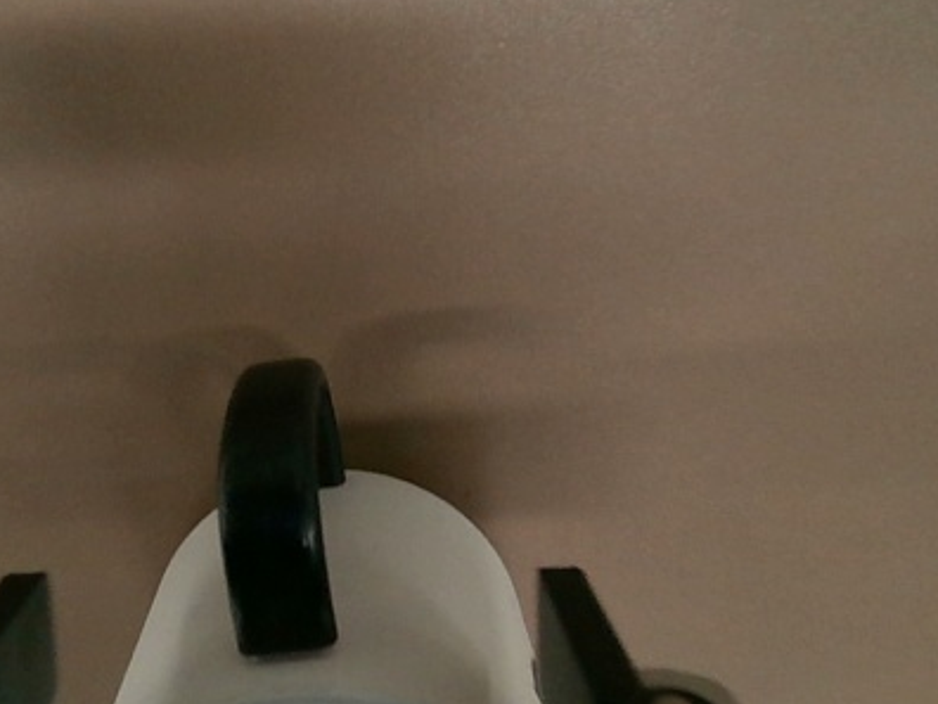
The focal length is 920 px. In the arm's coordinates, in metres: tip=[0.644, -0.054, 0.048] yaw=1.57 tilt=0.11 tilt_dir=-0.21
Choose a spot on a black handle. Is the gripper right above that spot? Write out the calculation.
Black handle: at (280, 449)
Where the gripper would land: (295, 591)
Gap right in the picture ≈ 0.000 m
Gap up in the picture ≈ 0.033 m
Picture right, in the arm's axes = (cos(yaw), sin(yaw)) = (cos(1.57), sin(1.57)) = (0.001, 1.000)
Picture up, in the arm's axes = (-sin(yaw), cos(yaw)) = (-1.000, 0.001)
Move = gap right × picture right + gap up × picture up = 0.000 × (0.001, 1.000) + 0.033 × (-1.000, 0.001) = (-0.033, 0.000) m
Goal = tip + move = (0.644, -0.054) + (-0.033, 0.000) = (0.611, -0.054) m
Length of the move = √((-0.033)² + 0.000²) = 0.033 m
Lined up (within 0.02 m)? 0.033 ≥ 0.02, so no
